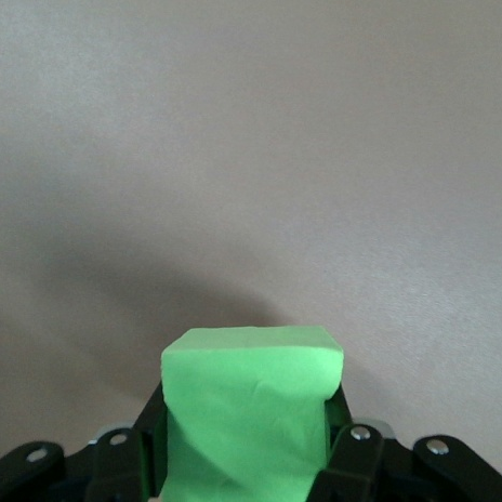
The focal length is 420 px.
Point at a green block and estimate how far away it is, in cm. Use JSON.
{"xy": [246, 388], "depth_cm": 13.0}
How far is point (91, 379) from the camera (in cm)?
23.1
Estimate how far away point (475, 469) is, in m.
0.098
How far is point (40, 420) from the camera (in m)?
0.229
